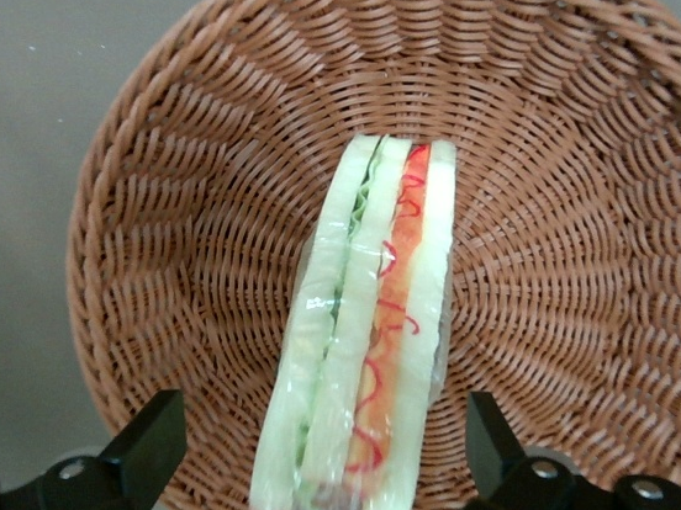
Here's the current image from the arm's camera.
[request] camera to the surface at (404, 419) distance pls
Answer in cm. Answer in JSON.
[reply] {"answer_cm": 14.4}
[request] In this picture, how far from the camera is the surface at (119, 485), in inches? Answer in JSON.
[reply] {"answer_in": 4.4}
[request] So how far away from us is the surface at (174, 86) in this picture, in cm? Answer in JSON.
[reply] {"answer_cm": 19.2}
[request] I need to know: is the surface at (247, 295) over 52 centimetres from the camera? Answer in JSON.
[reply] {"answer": false}
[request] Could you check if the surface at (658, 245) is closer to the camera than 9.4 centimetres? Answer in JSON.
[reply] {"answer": false}
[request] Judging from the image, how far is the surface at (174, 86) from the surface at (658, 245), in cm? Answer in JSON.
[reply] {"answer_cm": 22.1}
